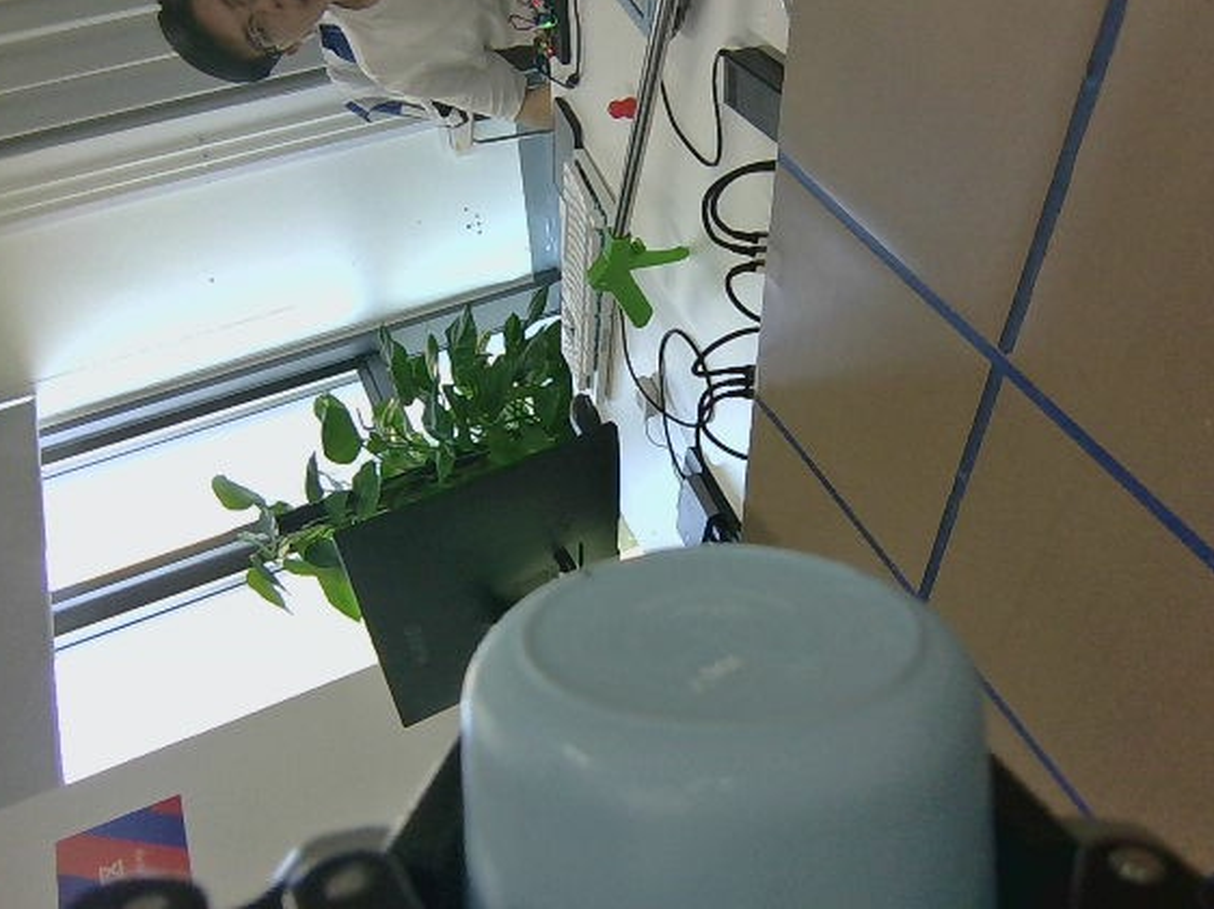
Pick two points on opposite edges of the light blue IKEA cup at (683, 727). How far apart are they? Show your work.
Physical span ≈ 5.6 cm
Edge pixels: (463, 727), (981, 727)
Span in pixels = 981 - 463 = 518 px
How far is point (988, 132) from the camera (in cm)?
51.0
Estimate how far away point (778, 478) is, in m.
0.893
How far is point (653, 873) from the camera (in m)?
0.092
